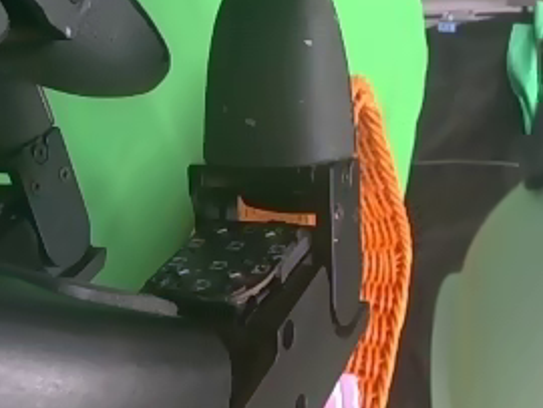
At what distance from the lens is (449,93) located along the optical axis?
124.0 centimetres

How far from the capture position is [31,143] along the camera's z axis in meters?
0.169

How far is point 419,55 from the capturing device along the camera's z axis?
2.900ft

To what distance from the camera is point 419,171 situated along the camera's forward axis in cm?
117.0

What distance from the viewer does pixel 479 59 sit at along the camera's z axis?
1258 mm

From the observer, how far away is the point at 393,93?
30.96 inches

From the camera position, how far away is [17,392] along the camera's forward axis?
77 mm

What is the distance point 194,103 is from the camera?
1.365 feet

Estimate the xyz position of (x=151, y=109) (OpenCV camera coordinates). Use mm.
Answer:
(-59, -47, 383)

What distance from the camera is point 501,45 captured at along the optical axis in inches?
49.68
